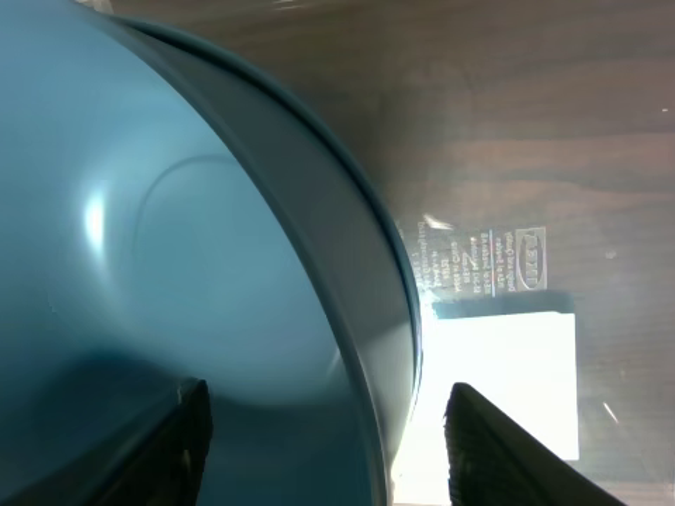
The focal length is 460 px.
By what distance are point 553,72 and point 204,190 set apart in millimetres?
125

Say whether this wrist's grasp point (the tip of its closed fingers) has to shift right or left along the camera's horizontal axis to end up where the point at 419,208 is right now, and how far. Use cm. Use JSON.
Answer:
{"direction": "right", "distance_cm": 3.5}

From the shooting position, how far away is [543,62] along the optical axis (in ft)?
0.506

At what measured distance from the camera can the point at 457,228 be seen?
0.576 ft

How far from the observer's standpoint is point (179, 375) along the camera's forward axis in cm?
17.6

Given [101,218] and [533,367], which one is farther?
[533,367]

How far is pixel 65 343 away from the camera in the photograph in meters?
0.164

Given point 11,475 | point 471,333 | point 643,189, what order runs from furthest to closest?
1. point 471,333
2. point 643,189
3. point 11,475

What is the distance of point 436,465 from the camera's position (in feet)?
0.693

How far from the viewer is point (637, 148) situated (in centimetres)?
15.9

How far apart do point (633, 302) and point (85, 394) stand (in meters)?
0.208

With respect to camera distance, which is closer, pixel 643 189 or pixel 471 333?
pixel 643 189

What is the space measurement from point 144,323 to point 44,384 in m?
0.039

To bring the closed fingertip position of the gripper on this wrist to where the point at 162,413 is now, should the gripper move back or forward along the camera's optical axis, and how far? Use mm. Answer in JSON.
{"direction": "back", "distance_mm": 22}

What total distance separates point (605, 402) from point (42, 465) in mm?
211

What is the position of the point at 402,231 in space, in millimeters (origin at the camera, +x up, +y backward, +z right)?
(8, -179, 25)

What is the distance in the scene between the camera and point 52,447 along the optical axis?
0.148m

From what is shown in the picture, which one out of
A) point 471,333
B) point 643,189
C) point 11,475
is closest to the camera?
point 11,475

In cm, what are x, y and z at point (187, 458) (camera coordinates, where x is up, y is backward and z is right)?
(-3.8, -8.3, -2.8)

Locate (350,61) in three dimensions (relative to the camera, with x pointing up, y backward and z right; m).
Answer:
(0.068, -0.162, 0.005)

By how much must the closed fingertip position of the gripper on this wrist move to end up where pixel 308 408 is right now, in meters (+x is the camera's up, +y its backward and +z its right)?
(-0.022, -0.071, -0.007)

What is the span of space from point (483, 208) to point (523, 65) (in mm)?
51

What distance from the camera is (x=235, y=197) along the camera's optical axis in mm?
156

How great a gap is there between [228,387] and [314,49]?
5.09 inches

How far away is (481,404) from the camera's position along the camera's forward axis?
0.267 feet

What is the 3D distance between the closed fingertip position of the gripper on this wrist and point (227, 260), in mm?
84

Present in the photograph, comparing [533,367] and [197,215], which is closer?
[197,215]
